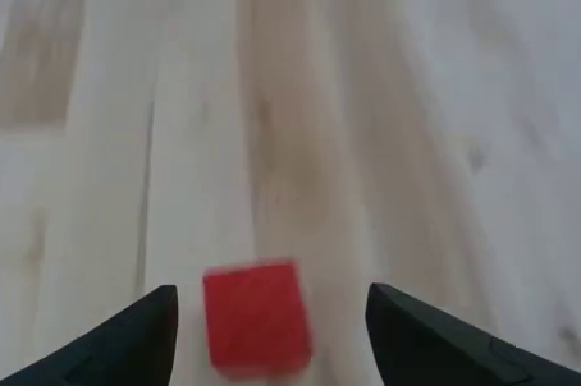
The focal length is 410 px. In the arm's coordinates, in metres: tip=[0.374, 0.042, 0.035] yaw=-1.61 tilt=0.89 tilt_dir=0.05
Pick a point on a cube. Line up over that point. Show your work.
Cube: at (256, 318)
Spot straight below the gripper: (275, 316)
Offset right in the picture ≈ -0.005 m
Offset up in the picture ≈ -0.001 m
Picture right, in the arm's axes = (cos(yaw), sin(yaw)) = (cos(-1.61), sin(-1.61)) = (-0.039, -0.999)
Picture up, in the arm's axes = (-sin(yaw), cos(yaw)) = (0.999, -0.039)
Move = offset right · picture right + offset up · picture up = -0.005 · (-0.039, -0.999) + (-0.001) · (0.999, -0.039) = (-0.001, 0.005) m
New position = tip + move = (0.374, 0.042) + (-0.001, 0.005) = (0.373, 0.047) m
Length of the move = √((-0.001)² + 0.005²) = 0.005 m
Lined up to begin with (within 0.02 m)? 0.005 < 0.02, so yes
